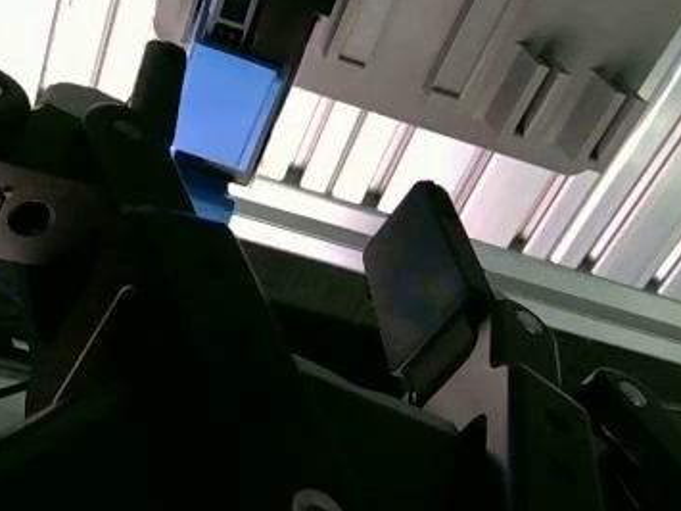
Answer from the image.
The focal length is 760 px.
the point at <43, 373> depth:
0.102 meters
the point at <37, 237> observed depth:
0.098 meters
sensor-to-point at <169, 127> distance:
0.126 meters
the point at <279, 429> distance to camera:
0.072 meters
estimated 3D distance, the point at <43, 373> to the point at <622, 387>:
0.086 meters
